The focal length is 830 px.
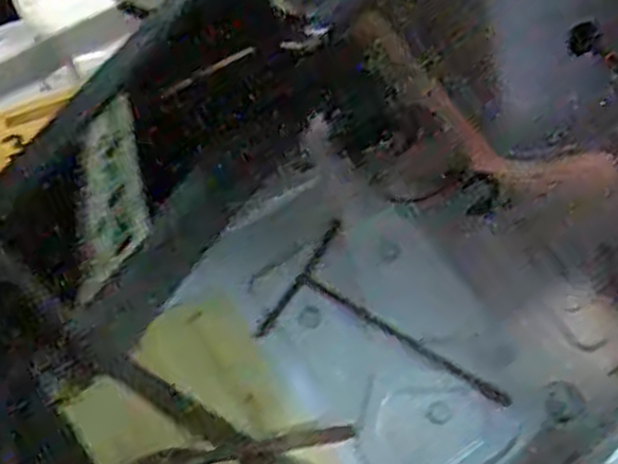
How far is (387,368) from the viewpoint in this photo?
1013mm

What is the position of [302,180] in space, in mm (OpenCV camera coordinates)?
(-9, -67, 1086)

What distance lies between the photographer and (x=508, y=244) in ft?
3.635

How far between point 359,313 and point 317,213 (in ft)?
0.472

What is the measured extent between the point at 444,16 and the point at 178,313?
1.615 ft

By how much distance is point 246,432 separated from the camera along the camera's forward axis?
0.988m

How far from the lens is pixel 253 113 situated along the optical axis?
3.484 feet

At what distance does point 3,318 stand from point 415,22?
62.1 cm

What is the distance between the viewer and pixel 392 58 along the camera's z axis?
1121 mm

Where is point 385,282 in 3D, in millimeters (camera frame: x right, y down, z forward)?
(100, 65, 1082)

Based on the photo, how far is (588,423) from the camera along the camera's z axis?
98.3cm

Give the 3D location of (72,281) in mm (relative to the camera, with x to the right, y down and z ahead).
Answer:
(-284, 59, 986)

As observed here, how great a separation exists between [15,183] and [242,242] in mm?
292

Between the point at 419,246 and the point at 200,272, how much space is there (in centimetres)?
28.5

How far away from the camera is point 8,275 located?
0.974 metres

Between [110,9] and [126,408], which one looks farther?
[110,9]

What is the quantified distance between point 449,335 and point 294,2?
1.744ft

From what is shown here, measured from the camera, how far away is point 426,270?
41.70 inches

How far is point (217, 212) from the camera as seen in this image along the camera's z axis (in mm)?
1075

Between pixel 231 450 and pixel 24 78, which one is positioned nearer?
pixel 231 450
